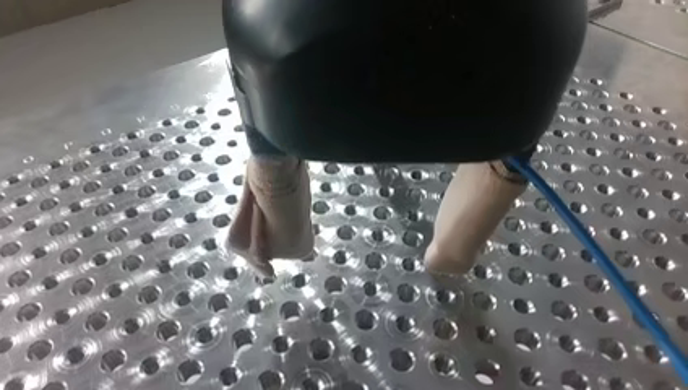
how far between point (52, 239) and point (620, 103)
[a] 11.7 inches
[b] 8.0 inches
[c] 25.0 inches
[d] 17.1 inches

[a] 11.7 inches

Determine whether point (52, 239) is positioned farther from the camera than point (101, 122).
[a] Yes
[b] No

[b] No

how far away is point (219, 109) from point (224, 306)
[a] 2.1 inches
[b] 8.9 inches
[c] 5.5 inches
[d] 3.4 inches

[c] 5.5 inches

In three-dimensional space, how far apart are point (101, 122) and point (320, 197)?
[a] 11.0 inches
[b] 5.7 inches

[b] 5.7 inches

